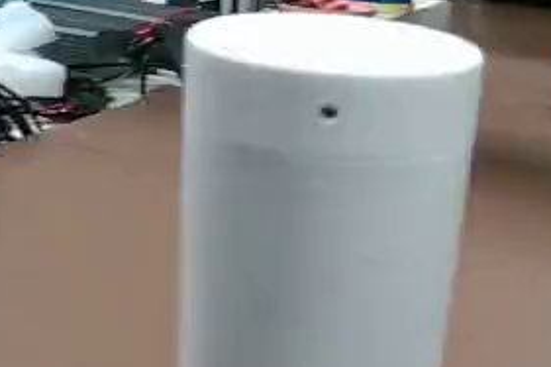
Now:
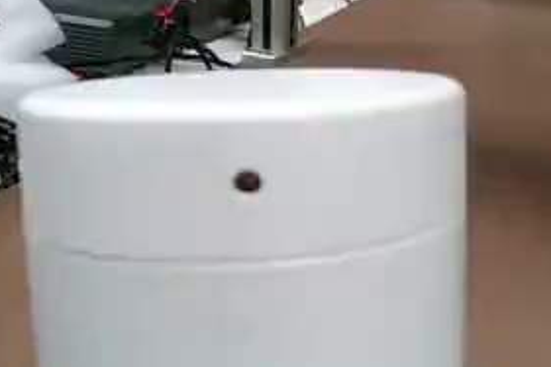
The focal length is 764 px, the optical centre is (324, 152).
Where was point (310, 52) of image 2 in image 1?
hidden
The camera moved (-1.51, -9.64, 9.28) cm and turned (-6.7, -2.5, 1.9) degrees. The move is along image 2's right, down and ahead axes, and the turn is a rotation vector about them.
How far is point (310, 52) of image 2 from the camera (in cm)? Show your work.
Match in image 1: hidden, so can't triangulate
Estimated depth ≈ 84.2 cm
